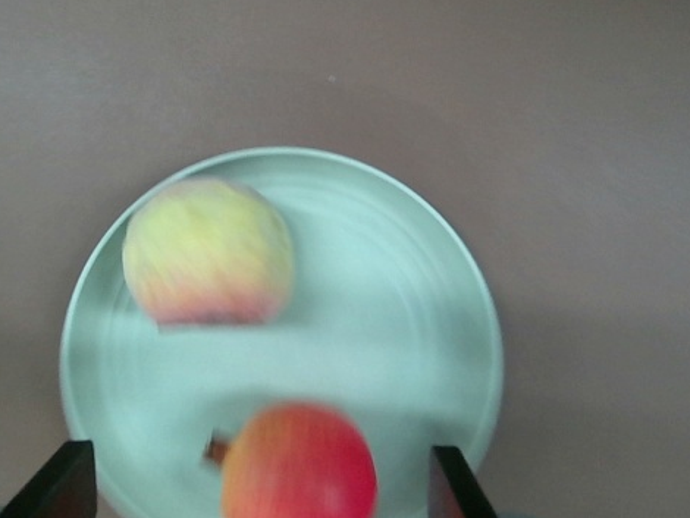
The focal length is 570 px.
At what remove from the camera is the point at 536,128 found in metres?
0.33

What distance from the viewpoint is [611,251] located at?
1.098 ft

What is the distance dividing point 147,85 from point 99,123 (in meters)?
0.03

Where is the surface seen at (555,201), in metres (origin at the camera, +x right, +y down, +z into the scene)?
(0.119, -0.033, 0.329)

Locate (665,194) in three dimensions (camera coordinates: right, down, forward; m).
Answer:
(0.182, -0.037, 0.334)

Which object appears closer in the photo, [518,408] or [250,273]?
[250,273]

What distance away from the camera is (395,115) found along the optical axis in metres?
0.32

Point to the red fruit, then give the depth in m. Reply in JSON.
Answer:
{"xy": [298, 479], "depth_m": 0.250}

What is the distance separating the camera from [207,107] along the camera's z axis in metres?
0.31

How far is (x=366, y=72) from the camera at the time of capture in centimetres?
31.4

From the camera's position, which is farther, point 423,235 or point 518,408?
point 518,408

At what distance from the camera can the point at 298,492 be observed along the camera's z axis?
24.7cm

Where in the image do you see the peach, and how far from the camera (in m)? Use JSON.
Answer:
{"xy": [207, 254], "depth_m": 0.239}

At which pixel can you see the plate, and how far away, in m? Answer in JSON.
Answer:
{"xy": [419, 305], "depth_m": 0.319}

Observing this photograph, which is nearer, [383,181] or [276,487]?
[276,487]

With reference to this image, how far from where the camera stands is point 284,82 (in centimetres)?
31.1

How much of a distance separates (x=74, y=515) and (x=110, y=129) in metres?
0.23

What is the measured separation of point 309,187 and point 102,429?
174 millimetres

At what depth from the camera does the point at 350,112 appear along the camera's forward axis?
316mm

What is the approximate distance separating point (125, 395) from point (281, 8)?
0.23 meters
